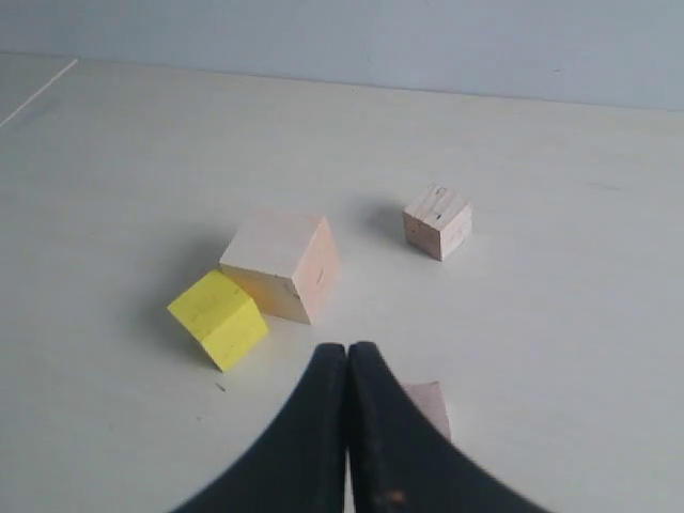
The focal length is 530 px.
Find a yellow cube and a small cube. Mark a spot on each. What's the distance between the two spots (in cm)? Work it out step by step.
Yellow cube: pixel (215, 309), depth ≈ 48.3 cm
Small cube: pixel (438, 218), depth ≈ 51.7 cm
Difference across the image ≈ 22.7 cm
Depth difference = 51.7 - 48.3 = 3.4 cm
Straight-line distance = sqrt(difference across the image^2 + depth difference^2) = sqrt(22.7^2 + 3.4^2) = 23.0 cm
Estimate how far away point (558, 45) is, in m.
0.62
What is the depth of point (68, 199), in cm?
73.0
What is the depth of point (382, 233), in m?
0.58
